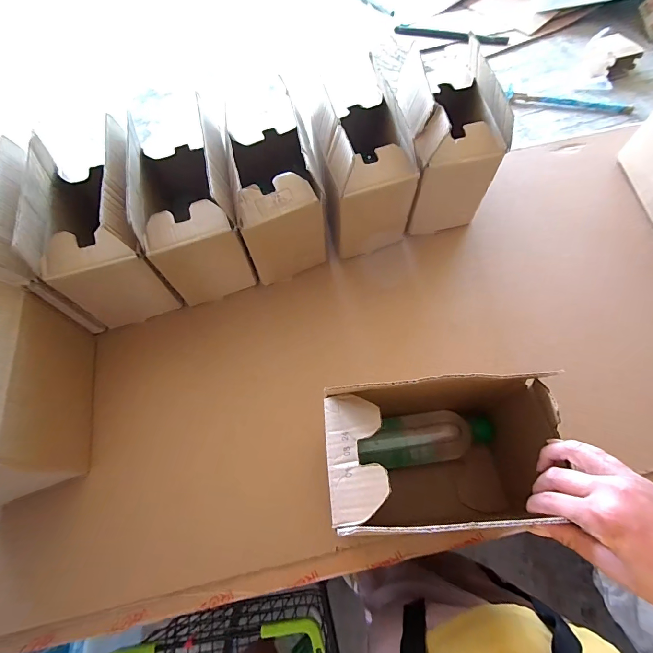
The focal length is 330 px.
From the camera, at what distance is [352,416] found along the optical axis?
13.40 inches

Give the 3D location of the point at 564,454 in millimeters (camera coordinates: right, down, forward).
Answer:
(199, 107, 278)

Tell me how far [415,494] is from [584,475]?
0.266 metres

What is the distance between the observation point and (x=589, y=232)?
0.617 meters

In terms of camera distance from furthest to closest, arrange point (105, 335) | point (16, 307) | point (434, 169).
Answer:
point (105, 335), point (434, 169), point (16, 307)

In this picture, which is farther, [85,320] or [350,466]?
[85,320]

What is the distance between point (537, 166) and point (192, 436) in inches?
34.51

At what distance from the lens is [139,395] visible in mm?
565

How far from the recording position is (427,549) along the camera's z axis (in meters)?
0.439

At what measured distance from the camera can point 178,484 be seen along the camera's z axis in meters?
0.563

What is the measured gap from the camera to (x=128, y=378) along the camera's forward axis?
0.567m

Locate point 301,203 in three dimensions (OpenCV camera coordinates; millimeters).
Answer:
(-37, -183, 495)

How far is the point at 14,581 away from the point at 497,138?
37.33 inches

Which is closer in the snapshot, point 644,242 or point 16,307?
point 16,307

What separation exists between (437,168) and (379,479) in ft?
1.497

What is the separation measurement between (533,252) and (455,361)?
253mm

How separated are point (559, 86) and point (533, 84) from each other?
0.140m

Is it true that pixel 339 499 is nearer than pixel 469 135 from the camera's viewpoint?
Yes

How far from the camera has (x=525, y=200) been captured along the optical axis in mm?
673

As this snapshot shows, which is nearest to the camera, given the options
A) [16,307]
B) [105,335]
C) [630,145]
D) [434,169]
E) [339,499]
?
[339,499]

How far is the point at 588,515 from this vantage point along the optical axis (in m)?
0.235

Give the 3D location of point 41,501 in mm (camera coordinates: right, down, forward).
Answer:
(-418, 256, 489)

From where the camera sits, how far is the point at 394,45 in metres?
2.149
